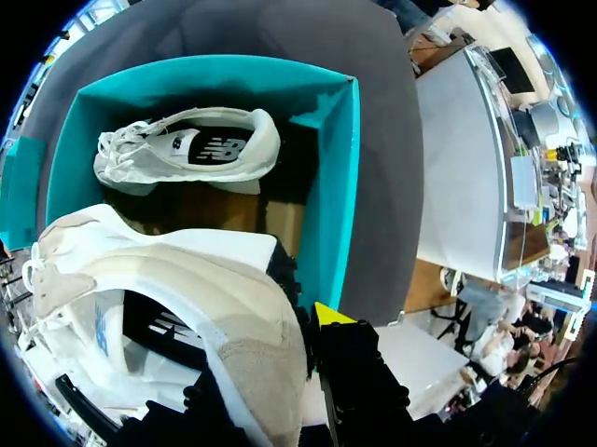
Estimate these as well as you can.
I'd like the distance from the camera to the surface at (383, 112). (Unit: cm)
about 30.5 cm

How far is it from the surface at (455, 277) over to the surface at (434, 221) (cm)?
about 59.2 cm

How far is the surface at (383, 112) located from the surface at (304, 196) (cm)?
about 23.8 cm

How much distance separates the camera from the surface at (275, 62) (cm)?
about 13.4 cm

